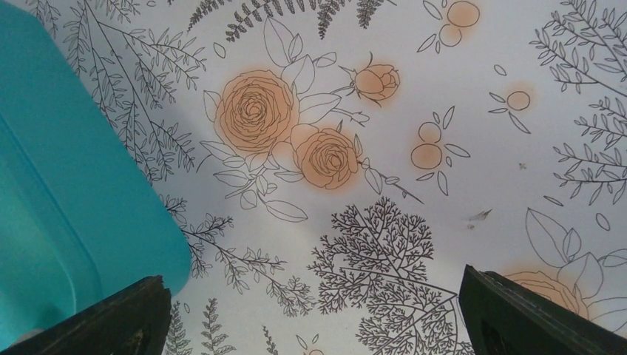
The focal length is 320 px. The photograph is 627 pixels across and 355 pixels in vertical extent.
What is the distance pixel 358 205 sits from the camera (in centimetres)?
14.1

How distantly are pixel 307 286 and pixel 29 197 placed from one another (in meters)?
0.11

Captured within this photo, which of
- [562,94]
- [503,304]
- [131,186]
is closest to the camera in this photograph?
[503,304]

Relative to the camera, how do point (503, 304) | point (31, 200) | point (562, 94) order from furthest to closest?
point (562, 94), point (31, 200), point (503, 304)

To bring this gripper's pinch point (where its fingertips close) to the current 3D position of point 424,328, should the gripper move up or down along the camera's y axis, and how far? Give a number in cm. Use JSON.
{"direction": "down", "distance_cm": 3.0}

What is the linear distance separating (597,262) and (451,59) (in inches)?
3.91

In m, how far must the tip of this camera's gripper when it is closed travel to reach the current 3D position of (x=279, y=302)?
0.06

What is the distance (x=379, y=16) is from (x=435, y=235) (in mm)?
98

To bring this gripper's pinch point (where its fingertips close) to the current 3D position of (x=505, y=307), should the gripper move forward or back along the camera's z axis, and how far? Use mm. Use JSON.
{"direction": "back", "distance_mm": 18}

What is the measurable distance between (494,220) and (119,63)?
0.20 meters

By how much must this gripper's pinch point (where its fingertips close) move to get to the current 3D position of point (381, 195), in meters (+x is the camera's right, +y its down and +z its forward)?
(0.027, -0.027, 0.043)

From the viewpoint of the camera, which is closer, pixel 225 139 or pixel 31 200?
pixel 31 200

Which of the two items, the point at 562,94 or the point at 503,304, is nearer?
the point at 503,304

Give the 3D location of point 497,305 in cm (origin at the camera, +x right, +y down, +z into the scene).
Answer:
(4.7, 3.2, 8.1)

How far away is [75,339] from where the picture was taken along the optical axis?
0.203ft

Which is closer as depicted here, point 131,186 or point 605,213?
point 605,213

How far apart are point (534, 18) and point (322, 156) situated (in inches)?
4.07

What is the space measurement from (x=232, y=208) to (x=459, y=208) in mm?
102

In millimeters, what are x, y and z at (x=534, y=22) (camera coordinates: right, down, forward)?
(89, -64, 127)

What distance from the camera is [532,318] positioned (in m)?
0.07

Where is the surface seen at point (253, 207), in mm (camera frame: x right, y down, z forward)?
(-29, 13, 150)

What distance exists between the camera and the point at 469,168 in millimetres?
132

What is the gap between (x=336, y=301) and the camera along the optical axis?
0.14 meters

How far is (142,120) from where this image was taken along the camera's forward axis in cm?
16.1

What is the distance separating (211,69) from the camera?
0.15m

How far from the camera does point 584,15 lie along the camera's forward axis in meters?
0.12

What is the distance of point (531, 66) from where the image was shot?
0.13 m
